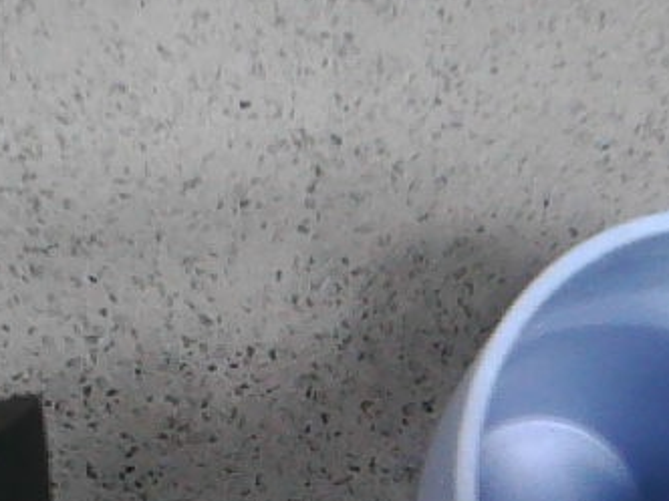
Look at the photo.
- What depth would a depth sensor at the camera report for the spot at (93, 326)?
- 9in
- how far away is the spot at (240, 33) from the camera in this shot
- 10in
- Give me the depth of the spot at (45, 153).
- 10in
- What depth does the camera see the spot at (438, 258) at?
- 9in
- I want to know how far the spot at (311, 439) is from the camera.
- 9in
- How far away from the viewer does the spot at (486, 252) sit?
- 10in
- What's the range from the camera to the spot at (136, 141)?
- 10in
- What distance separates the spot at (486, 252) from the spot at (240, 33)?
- 3in
